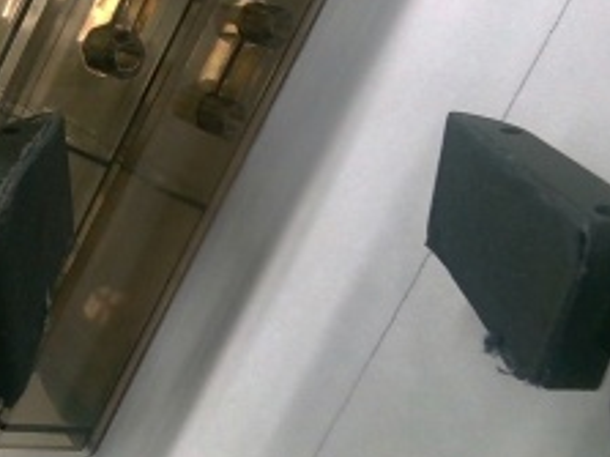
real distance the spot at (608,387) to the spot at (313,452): 6 cm.
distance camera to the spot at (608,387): 10 cm.
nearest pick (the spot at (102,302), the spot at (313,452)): The spot at (313,452).
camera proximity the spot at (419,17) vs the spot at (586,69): The spot at (586,69).
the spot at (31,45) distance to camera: 11 cm.
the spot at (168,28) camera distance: 13 cm.
